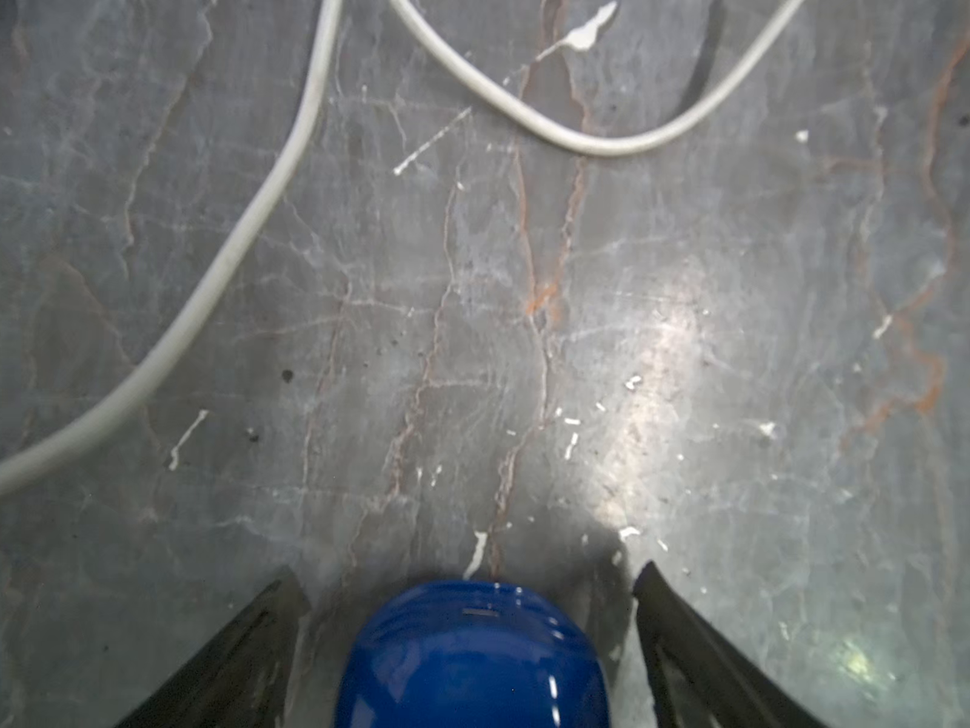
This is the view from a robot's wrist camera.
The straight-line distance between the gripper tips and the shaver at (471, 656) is 1.8cm.
